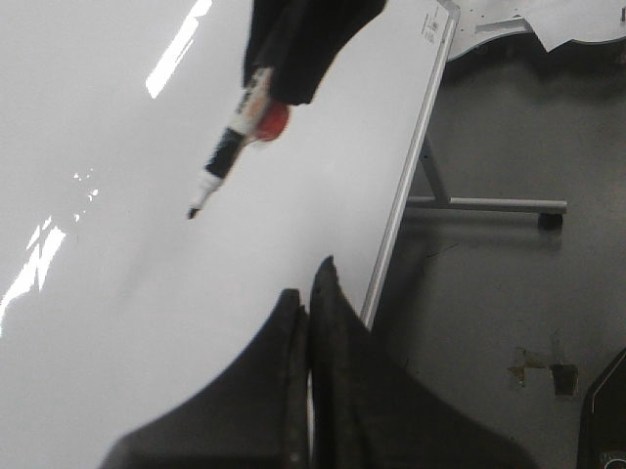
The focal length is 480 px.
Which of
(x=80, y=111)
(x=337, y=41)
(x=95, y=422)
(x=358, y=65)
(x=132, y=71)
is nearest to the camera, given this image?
(x=337, y=41)

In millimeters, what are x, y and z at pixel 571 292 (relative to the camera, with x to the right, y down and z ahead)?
(605, 187, 1135)

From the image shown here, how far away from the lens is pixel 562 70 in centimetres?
151.2

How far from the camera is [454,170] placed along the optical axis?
1471 millimetres

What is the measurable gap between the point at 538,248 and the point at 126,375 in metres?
1.105

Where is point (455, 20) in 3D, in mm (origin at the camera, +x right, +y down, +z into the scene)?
(222, -302, 757)

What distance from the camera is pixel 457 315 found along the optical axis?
1.216 m

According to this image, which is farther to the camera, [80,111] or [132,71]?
[132,71]

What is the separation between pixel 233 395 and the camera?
0.074 metres

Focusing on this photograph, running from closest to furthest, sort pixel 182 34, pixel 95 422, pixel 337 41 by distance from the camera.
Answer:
pixel 337 41, pixel 95 422, pixel 182 34

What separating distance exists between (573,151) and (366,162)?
1011 millimetres

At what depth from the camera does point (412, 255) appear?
1.366 m

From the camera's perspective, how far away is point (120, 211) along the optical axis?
0.420 metres

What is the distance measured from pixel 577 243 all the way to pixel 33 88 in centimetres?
120.3

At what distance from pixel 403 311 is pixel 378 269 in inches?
30.63

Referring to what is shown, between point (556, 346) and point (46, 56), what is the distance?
3.628 feet

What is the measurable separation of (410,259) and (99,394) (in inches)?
42.43

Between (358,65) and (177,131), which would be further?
(358,65)

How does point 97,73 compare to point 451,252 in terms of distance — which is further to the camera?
point 451,252

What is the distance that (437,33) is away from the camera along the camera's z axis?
0.715 meters

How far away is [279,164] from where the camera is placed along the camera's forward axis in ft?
1.679

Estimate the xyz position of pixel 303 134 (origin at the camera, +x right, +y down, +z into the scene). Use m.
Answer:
(-0.011, -0.088, 0.537)

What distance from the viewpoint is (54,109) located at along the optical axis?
1.343 ft
